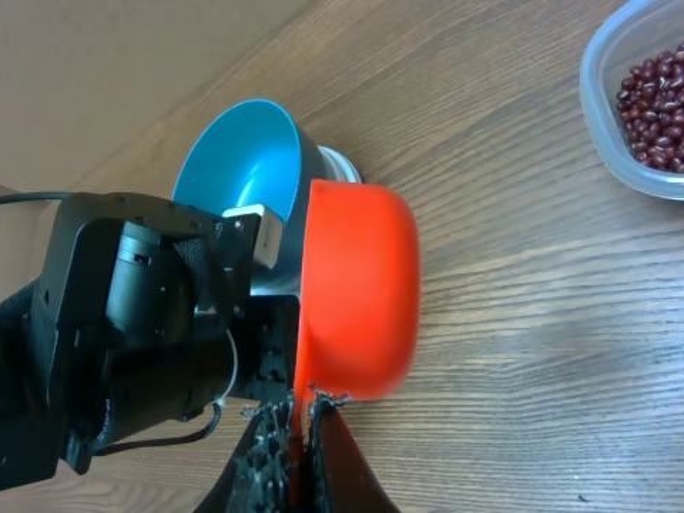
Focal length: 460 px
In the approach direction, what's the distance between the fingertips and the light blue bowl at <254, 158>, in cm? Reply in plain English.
The axial distance from the jaws to the light blue bowl at <254, 158> is 38.0 centimeters.
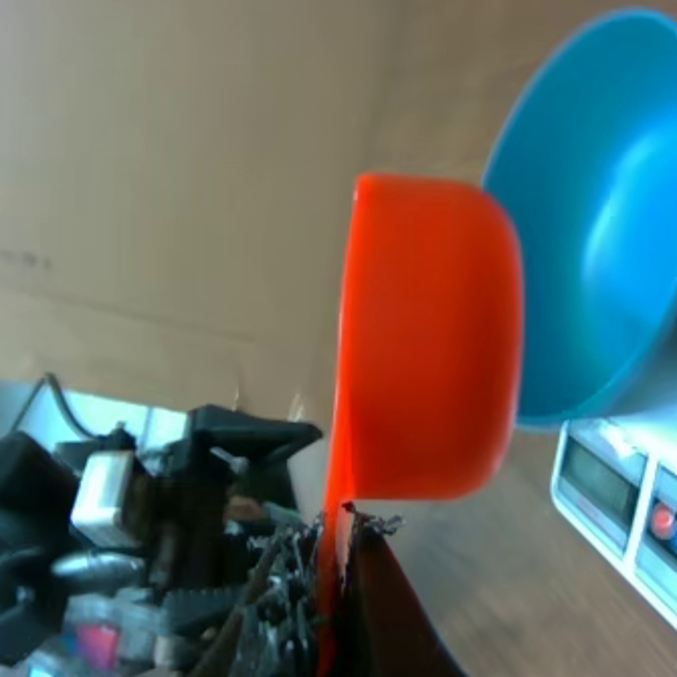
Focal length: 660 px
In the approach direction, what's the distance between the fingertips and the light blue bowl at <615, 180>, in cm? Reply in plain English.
The axial distance from the jaws to the light blue bowl at <615, 180> is 25.0 centimeters.
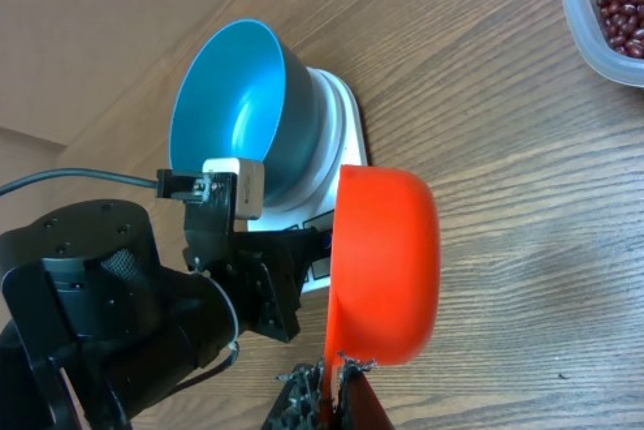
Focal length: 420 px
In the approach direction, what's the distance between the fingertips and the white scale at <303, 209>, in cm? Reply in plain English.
The axial distance from the jaws to the white scale at <303, 209> is 29.5 centimeters.
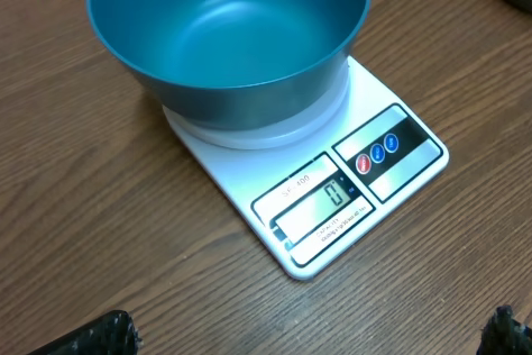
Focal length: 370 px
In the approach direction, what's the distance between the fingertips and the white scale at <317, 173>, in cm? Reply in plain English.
The axial distance from the jaws to the white scale at <317, 173> is 16.8 centimeters.
